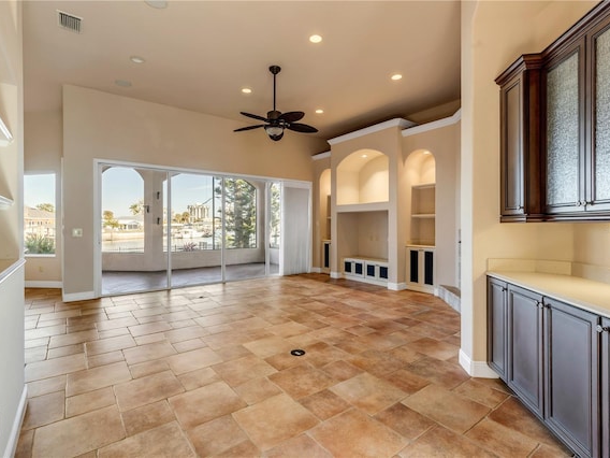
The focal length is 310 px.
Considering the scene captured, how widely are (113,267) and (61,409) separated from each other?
16.4 feet

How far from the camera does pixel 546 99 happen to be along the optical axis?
2495 mm

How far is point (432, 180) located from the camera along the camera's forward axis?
6728 mm

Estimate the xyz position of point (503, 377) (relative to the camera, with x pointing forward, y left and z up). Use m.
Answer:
(2.61, -1.63, -1.23)

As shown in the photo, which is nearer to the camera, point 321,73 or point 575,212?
point 575,212

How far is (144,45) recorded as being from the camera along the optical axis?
4.19 meters

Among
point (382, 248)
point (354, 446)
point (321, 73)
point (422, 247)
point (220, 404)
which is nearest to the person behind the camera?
point (354, 446)

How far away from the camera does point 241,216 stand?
7550mm

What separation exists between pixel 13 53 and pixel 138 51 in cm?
248

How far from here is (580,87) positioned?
213cm

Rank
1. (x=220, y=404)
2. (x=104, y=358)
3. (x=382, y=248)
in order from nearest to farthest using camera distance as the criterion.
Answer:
1. (x=220, y=404)
2. (x=104, y=358)
3. (x=382, y=248)

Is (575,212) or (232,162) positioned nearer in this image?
(575,212)

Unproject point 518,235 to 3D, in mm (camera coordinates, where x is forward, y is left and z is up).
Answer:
(2837, -1909, -62)

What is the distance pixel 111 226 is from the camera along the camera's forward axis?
6036 mm

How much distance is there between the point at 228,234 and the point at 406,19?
5.36 metres

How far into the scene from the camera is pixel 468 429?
83.6 inches

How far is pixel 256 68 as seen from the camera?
4.84 metres

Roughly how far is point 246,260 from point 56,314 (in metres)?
4.48

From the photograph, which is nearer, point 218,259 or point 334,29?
point 334,29

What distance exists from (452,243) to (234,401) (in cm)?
483

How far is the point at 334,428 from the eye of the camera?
2120 millimetres

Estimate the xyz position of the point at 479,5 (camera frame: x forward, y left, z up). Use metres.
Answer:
(2.80, -1.55, 1.98)

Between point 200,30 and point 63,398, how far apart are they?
13.6ft
